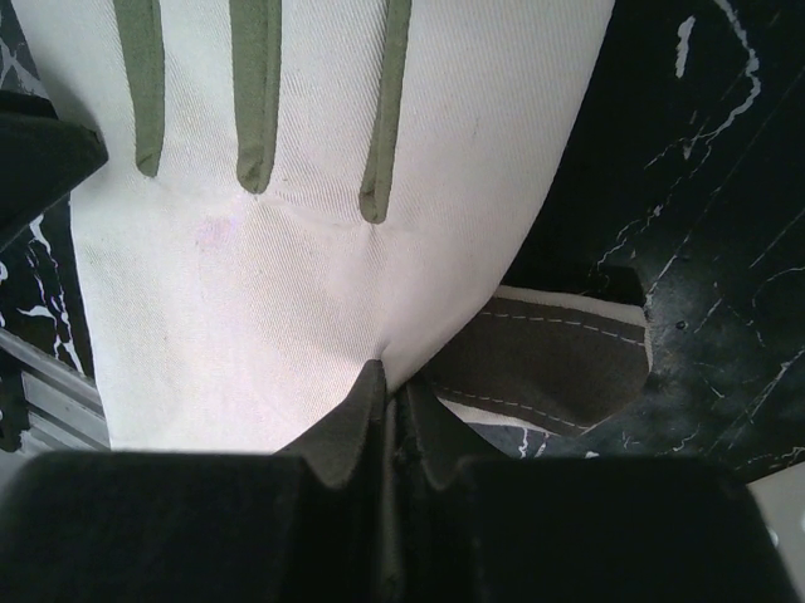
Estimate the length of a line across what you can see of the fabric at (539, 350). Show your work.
Actual size ≈ 3.7 cm
Edge pixels: (529, 423), (548, 292)
Apparent size = √((548 − 529)² + (423 − 292)²) = 132 px
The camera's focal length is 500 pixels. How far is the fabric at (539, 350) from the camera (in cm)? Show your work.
Distance = focal length × actual size ÷ apparent size = 500 × 3.7 ÷ 132 = 14.0 cm
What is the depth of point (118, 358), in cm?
18.4
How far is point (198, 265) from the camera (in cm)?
15.4
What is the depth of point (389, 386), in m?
0.122
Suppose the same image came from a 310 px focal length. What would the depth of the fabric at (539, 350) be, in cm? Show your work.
Distance = focal length × actual size ÷ apparent size = 310 × 3.7 ÷ 132 = 8.7 cm
